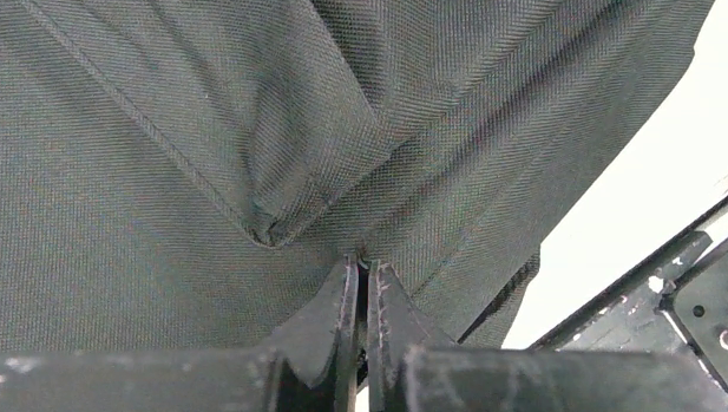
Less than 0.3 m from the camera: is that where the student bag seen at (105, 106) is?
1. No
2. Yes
2.
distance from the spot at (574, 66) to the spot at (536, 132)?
2.3 cm
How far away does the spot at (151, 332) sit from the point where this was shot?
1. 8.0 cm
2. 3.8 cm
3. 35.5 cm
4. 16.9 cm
4.
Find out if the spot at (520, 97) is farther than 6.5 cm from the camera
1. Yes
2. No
1.
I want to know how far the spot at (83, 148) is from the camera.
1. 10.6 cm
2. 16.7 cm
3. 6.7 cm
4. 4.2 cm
2.
